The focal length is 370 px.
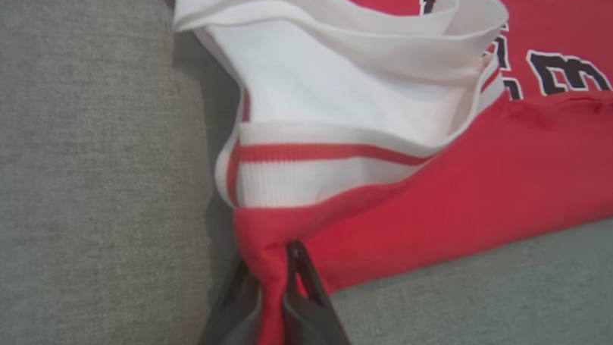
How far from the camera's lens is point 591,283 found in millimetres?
195

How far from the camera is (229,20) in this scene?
0.13 meters

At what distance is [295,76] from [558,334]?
0.568 ft

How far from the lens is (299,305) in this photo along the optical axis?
78 mm

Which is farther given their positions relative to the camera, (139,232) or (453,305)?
(453,305)

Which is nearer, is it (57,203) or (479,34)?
(57,203)

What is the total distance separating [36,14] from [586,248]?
0.906 feet

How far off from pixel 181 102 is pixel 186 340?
8.8 centimetres

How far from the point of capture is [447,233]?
16.2cm

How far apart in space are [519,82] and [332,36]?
0.14 metres

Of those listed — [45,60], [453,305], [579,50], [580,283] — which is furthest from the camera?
[579,50]

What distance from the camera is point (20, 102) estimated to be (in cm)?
12.2

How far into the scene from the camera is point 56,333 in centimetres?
9.8

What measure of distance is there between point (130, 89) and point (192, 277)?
7.5 cm

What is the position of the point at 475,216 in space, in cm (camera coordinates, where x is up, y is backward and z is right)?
(-2.0, -17.2, 7.6)

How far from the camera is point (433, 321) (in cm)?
15.0

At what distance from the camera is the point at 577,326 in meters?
0.18

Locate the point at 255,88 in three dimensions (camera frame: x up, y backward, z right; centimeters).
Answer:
(2.5, -11.6, -1.6)

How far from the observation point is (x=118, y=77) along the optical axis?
0.459ft

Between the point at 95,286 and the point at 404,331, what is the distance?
11.4 cm

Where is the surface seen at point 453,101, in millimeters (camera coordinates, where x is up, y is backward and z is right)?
(29, -163, 60)

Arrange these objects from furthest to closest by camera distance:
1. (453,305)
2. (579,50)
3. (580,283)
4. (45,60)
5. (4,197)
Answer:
(579,50)
(580,283)
(453,305)
(45,60)
(4,197)

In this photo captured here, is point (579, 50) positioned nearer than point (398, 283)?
No
